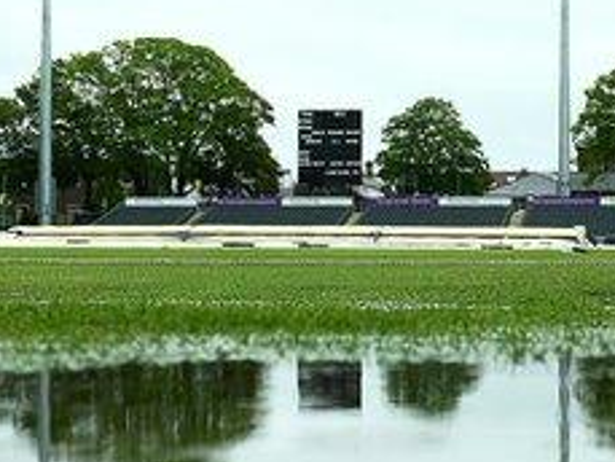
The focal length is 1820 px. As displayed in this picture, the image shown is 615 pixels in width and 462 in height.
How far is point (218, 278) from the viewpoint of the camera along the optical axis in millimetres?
51299

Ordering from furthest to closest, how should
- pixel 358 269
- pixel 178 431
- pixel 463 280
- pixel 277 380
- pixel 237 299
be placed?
pixel 358 269 > pixel 463 280 > pixel 237 299 > pixel 277 380 > pixel 178 431

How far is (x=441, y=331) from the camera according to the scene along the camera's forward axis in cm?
2670

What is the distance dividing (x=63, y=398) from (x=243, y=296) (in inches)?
872

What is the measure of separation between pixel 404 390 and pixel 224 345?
5.75 metres

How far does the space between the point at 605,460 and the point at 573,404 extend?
3.76 meters

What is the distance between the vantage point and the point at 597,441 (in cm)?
1352

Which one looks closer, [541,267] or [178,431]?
[178,431]

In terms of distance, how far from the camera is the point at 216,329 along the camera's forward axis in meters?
26.3

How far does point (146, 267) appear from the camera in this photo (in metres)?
62.5

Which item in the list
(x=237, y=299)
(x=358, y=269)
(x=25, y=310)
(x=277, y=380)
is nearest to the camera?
(x=277, y=380)

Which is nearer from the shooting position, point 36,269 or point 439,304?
point 439,304

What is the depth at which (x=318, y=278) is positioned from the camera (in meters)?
51.9

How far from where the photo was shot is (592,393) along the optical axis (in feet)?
56.5

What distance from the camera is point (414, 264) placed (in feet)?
226

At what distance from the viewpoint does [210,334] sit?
82.4 feet

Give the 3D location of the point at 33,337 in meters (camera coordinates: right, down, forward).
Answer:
(-3.63, 1.41, 24.12)

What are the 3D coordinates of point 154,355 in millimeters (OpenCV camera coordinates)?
(-1759, 1434, 20923)

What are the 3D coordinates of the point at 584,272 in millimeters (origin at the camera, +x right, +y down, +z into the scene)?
(9052, 1359, 59865)

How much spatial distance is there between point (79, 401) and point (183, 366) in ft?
12.7

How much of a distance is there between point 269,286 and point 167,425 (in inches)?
1222

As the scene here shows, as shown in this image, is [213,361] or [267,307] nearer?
[213,361]

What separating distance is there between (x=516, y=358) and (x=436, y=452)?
8.69 m
